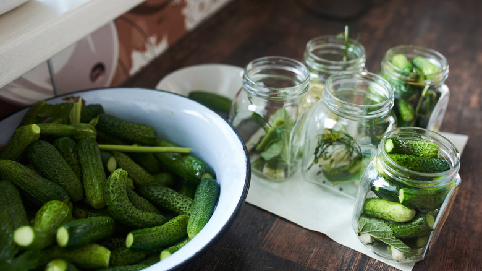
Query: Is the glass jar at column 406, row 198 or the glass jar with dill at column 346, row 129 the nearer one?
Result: glass jar
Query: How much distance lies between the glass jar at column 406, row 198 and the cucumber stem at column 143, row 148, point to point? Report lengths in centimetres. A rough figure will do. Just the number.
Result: 33
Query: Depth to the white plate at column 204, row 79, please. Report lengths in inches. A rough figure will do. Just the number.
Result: 40
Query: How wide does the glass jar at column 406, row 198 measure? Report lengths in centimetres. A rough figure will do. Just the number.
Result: 11
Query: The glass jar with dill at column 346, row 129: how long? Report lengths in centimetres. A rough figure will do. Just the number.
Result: 16
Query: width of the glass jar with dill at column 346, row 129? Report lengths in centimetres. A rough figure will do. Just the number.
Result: 10
